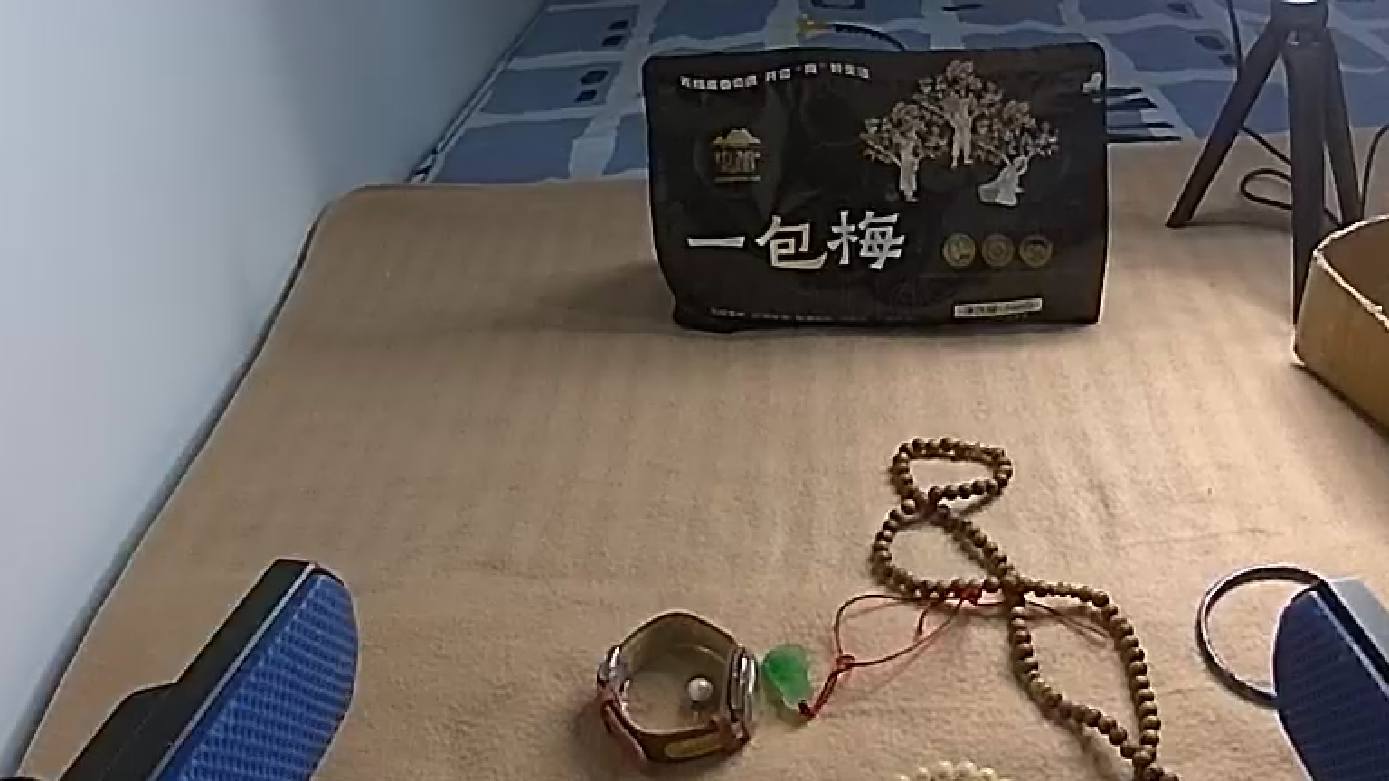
(1) camera-relative depth of the watch versus the black snack bag at (883, 190): farther or closer?
Solution: closer
(2) Is the black snack bag at (883, 190) thinner than 10 cm across? Yes or no?
Solution: no
(3) Regarding the picture, is the black snack bag at (883, 190) down or up from the watch?
Solution: up
